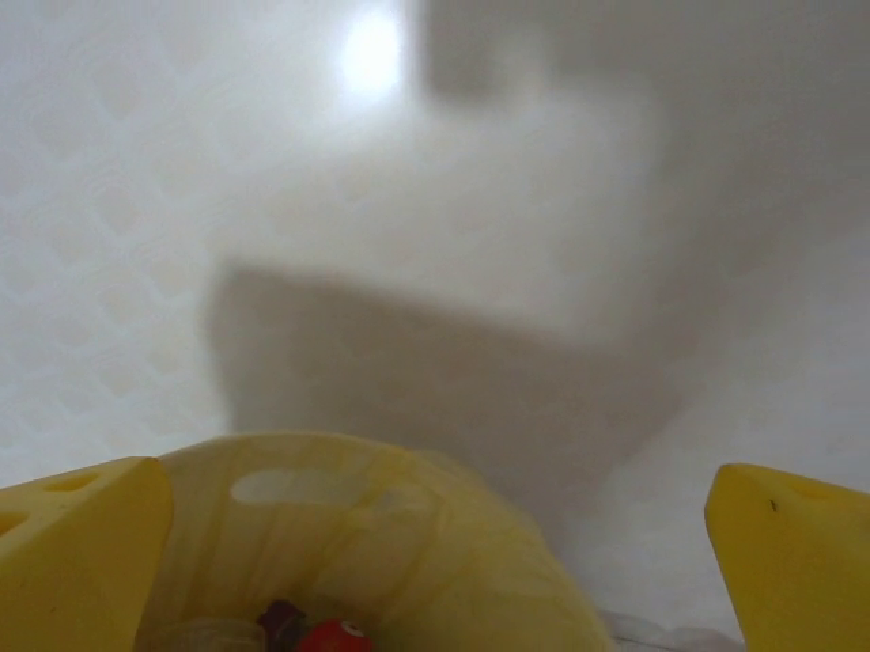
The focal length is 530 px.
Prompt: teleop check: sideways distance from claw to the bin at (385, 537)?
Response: Left 3.0 cm.

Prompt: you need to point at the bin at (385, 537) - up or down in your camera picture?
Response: Down.

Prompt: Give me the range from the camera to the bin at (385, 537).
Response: ~29.9 cm.

